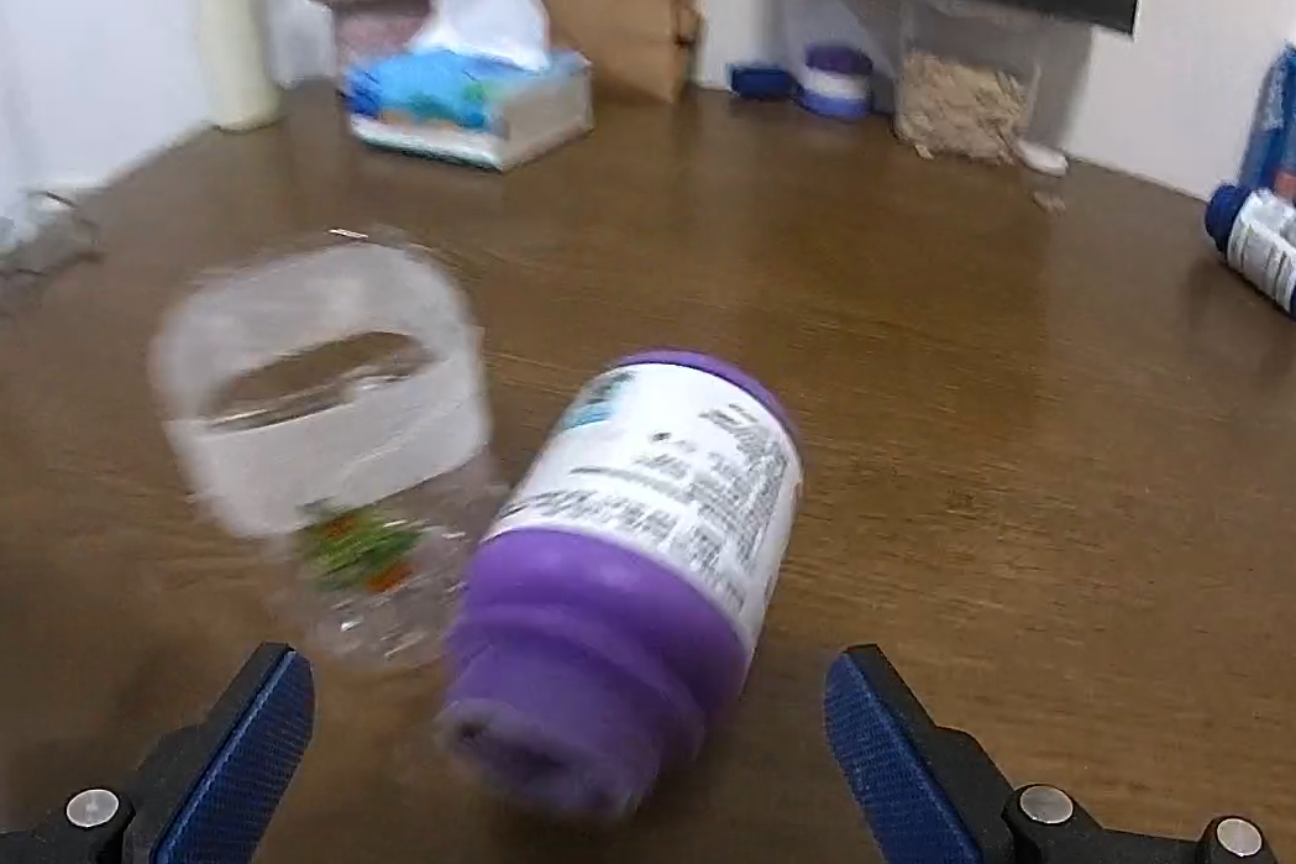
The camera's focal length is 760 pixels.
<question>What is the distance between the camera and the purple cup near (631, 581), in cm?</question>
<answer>The depth is 13.8 cm.</answer>
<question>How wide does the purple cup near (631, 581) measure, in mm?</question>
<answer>Looks like 61 mm.</answer>
